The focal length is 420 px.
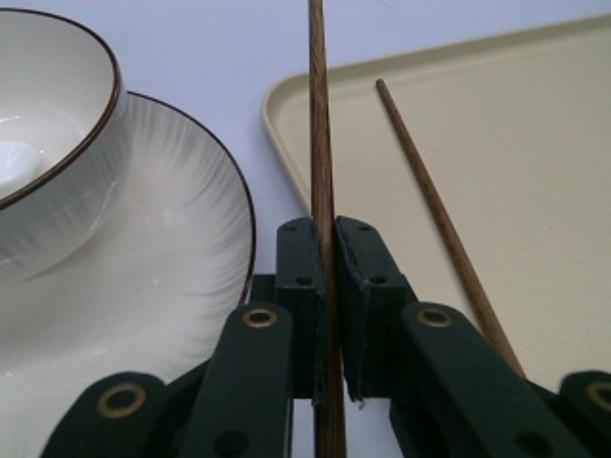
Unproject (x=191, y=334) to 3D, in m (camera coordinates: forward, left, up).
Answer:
(0.154, 0.043, -0.040)

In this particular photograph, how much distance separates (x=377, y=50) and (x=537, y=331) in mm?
202

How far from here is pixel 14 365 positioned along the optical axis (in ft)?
0.472

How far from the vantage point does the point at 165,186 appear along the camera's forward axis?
191 millimetres

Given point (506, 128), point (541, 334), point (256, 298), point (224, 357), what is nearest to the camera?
point (224, 357)

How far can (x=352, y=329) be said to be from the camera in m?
0.082

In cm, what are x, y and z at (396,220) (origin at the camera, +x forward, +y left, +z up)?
(20.1, -4.3, 0.4)

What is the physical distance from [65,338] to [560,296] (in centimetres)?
20.4

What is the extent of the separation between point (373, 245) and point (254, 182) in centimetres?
12.7

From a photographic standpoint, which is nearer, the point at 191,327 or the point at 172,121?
the point at 191,327

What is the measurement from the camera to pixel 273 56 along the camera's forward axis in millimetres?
272

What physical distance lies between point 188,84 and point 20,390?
183 mm

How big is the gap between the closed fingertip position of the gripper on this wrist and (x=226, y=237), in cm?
6.6

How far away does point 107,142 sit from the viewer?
12.8 cm

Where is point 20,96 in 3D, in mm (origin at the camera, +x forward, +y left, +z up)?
(169, 122, 57)

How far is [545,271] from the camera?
191 mm

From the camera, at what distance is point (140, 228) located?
17.9 centimetres

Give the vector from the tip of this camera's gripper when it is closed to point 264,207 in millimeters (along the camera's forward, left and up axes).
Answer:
(86, 23, 18)

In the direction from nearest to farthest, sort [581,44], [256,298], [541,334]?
[256,298] < [541,334] < [581,44]

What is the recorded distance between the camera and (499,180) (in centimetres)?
22.2

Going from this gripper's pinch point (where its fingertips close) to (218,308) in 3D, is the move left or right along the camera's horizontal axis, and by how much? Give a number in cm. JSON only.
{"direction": "left", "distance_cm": 3.5}

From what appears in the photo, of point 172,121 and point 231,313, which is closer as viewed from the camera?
point 231,313

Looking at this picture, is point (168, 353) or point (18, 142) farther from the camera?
point (18, 142)

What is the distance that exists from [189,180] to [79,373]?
0.092 m

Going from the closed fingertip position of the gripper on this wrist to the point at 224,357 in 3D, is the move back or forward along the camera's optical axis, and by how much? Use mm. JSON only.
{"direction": "back", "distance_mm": 53}

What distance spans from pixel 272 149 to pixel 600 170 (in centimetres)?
17.8

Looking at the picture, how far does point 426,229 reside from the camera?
0.652 feet
